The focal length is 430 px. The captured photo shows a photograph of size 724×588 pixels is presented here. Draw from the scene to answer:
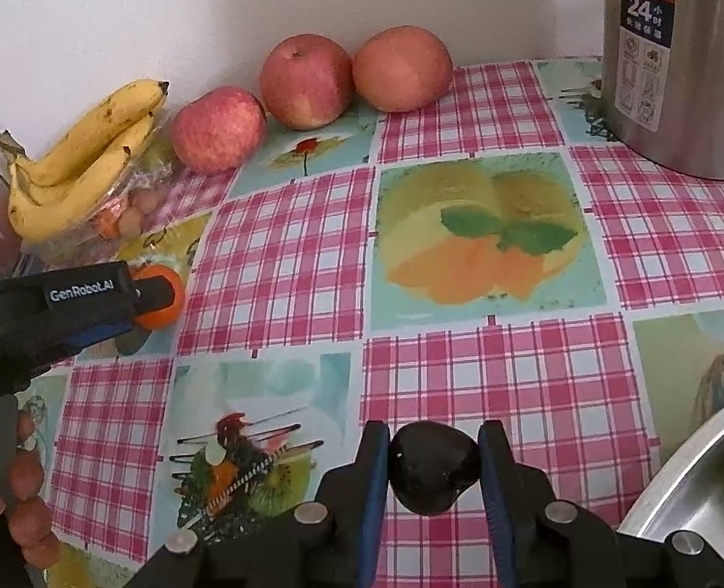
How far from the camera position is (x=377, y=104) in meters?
0.287

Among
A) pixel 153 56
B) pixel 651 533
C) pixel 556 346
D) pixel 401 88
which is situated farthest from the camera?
pixel 153 56

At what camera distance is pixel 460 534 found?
0.454 feet

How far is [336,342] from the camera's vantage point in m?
0.203

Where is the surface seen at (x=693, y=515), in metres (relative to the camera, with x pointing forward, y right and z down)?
(0.103, 0.119, 0.081)

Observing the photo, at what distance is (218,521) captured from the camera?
6.81 inches

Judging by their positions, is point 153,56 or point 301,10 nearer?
point 301,10

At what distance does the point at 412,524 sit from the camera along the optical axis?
147mm

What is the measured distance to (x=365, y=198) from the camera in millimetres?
247

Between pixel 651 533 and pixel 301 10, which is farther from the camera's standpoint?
pixel 301 10

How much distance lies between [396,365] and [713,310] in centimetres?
15.2

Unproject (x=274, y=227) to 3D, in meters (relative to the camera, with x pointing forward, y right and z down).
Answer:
(0.261, -0.056, -0.042)

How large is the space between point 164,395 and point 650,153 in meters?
0.321

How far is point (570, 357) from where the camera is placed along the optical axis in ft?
0.528

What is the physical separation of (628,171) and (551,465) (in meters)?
0.174

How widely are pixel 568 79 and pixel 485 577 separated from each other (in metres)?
0.327

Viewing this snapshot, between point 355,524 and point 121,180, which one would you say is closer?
point 355,524

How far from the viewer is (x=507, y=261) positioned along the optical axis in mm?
194

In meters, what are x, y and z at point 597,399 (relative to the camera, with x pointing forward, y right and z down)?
(0.147, 0.094, 0.042)

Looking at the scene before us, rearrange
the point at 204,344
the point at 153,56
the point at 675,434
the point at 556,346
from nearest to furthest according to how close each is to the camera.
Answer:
the point at 675,434 < the point at 556,346 < the point at 204,344 < the point at 153,56

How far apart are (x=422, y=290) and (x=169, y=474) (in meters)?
0.165

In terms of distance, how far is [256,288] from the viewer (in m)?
0.239

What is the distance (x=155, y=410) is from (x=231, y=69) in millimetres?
290
